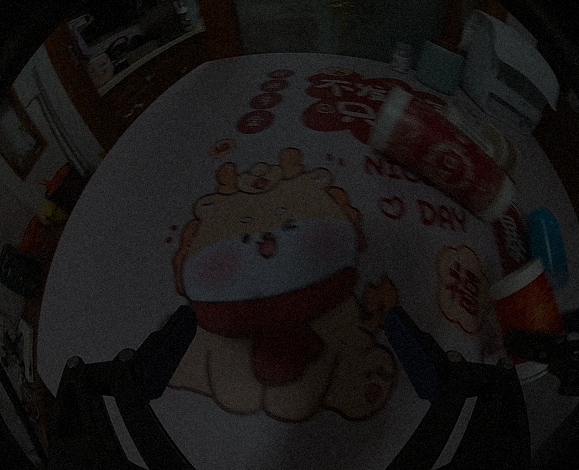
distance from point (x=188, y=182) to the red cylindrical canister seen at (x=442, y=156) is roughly 11.0 in
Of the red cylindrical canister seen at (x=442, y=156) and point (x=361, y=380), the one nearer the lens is point (x=361, y=380).
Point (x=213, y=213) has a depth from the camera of 8.5 in.
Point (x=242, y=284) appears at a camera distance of 7.2 in.
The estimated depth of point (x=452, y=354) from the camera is 2.4 in.
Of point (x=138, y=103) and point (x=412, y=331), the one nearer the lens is point (x=412, y=331).
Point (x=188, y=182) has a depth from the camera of 9.4 in.
